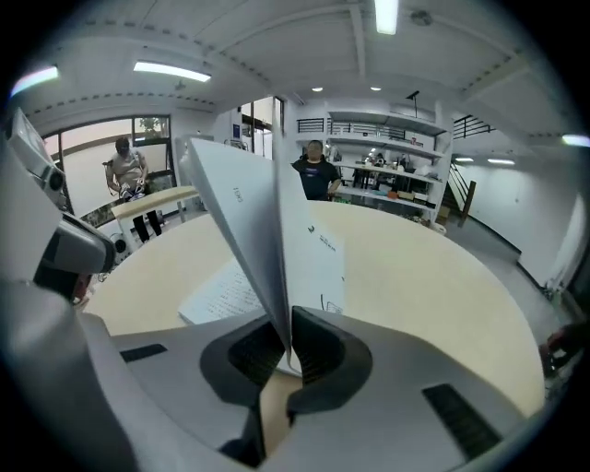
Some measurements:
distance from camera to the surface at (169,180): 277.4 cm
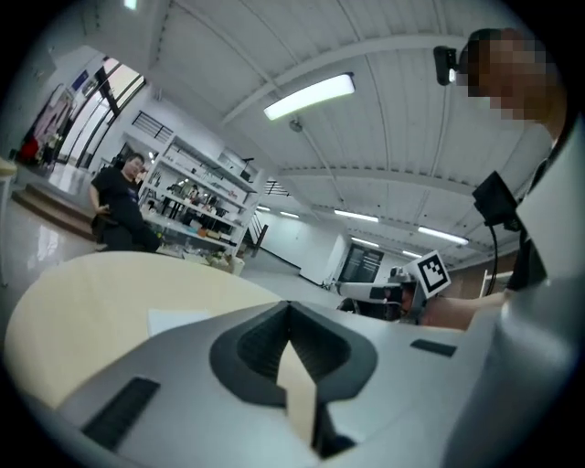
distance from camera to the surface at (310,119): 166.6 cm
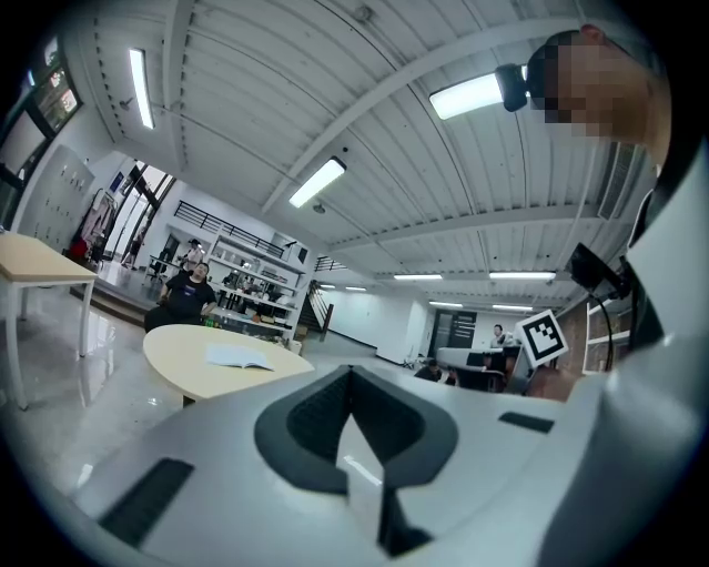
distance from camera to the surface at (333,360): 413.6 cm
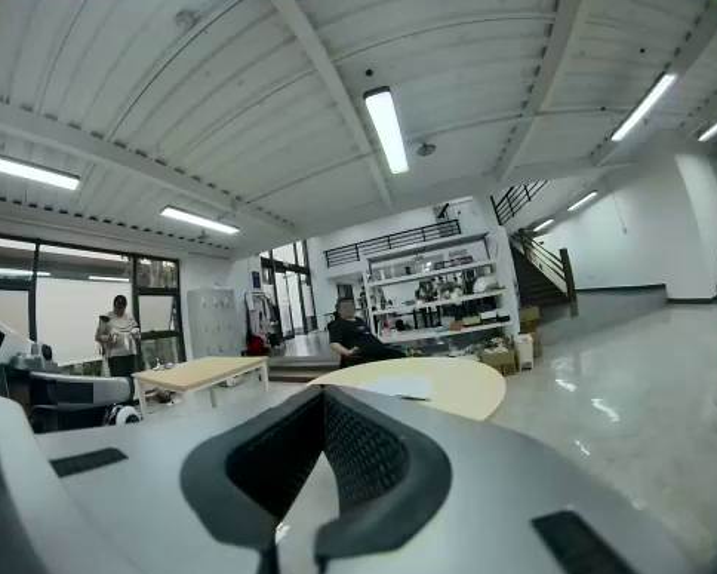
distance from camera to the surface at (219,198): 238.6 cm
